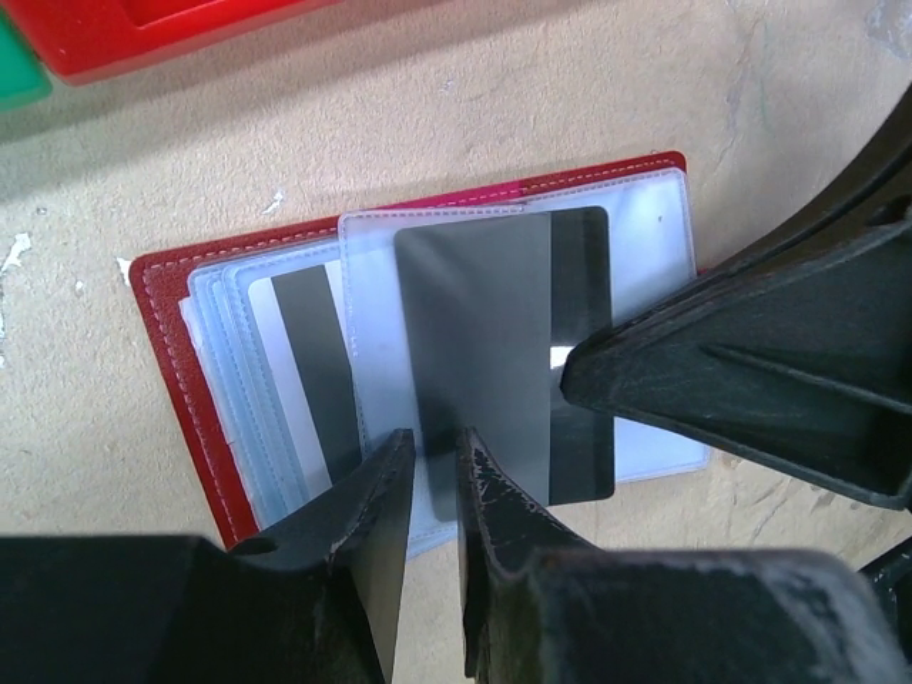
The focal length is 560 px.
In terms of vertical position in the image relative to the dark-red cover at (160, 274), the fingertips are further down.
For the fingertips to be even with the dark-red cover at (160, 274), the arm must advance 1.9 cm.
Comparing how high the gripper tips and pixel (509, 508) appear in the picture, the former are higher.
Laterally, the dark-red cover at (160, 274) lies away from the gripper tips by 6.3 cm to the left.
